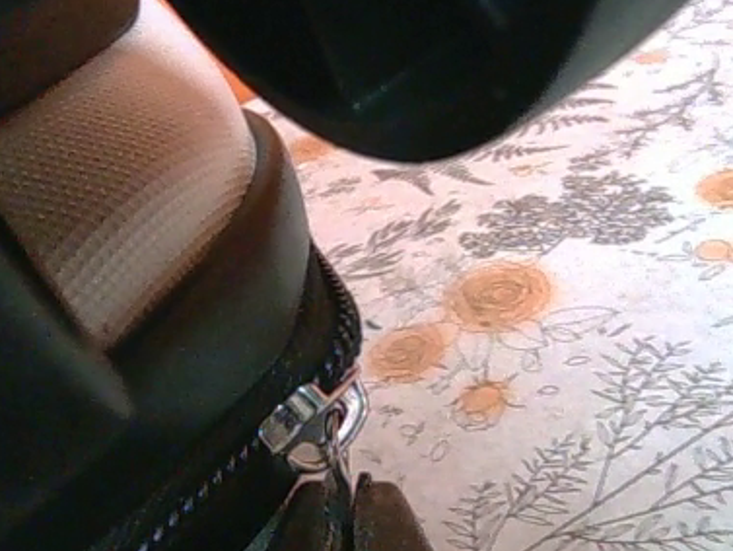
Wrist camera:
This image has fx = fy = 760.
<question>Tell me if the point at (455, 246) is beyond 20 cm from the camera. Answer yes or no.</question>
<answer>Yes.</answer>
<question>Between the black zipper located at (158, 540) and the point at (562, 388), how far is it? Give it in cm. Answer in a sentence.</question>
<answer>Between the point at (562, 388) and the black zipper located at (158, 540), the distance is 17 cm.</answer>
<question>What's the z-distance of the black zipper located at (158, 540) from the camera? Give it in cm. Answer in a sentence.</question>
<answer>The estimated depth of the black zipper located at (158, 540) from the camera is 9 cm.</answer>
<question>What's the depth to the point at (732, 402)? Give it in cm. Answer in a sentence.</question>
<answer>The distance between the lens and the point at (732, 402) is 22 cm.</answer>
